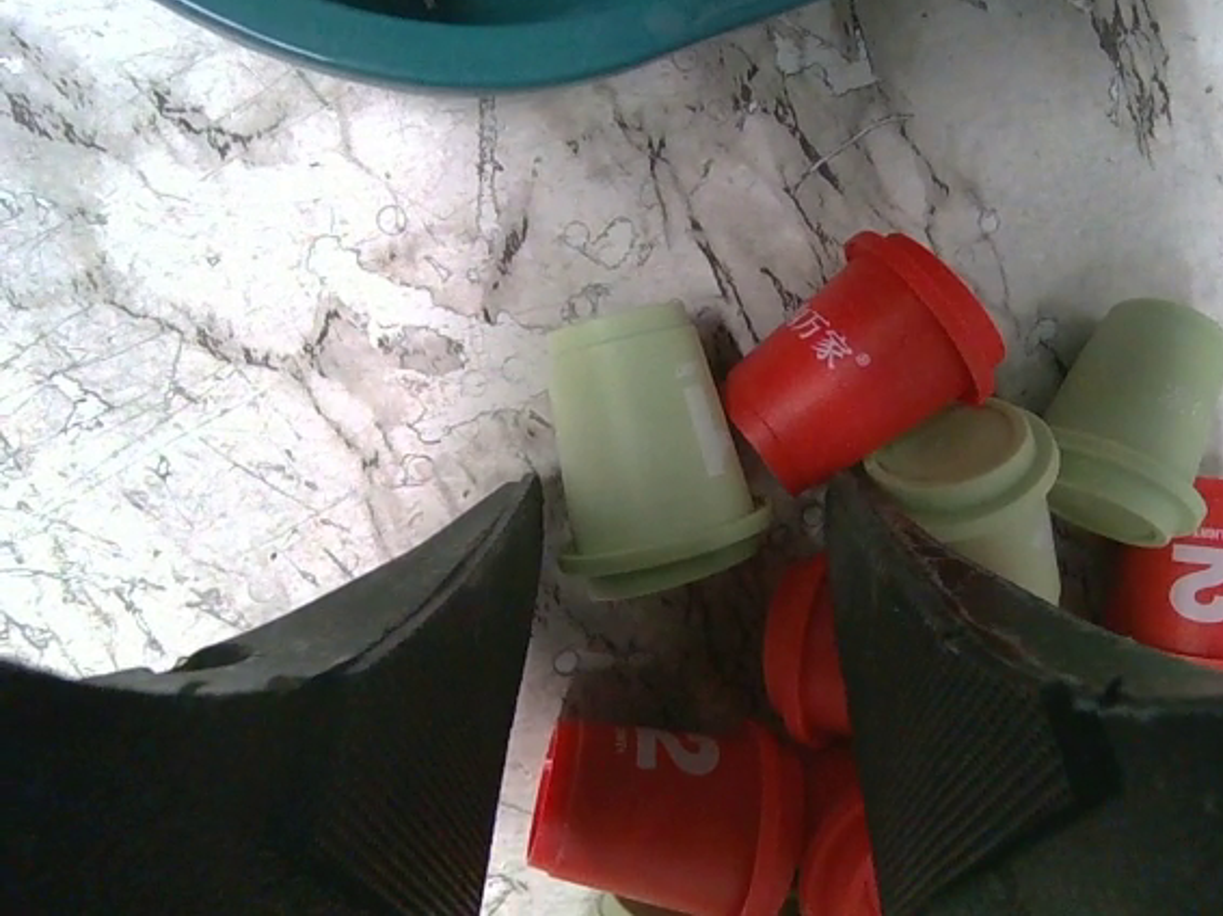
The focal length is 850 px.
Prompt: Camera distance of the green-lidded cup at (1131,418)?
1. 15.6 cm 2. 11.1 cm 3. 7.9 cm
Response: 1

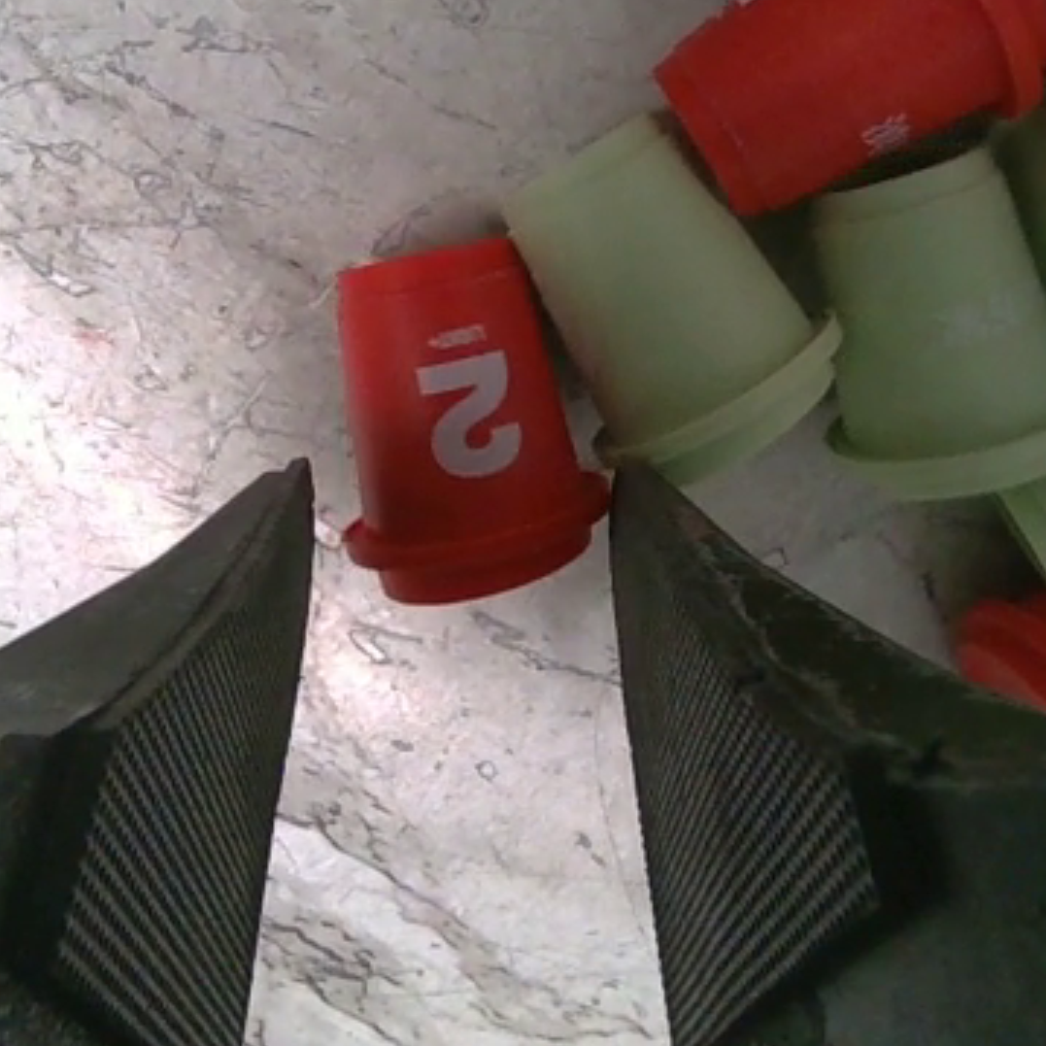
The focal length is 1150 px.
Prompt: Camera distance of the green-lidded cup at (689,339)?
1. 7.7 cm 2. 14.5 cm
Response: 2

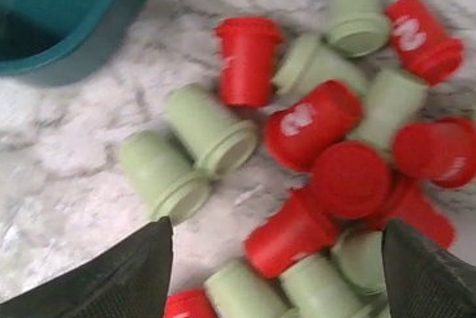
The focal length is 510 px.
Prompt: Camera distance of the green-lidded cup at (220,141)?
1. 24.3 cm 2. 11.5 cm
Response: 1

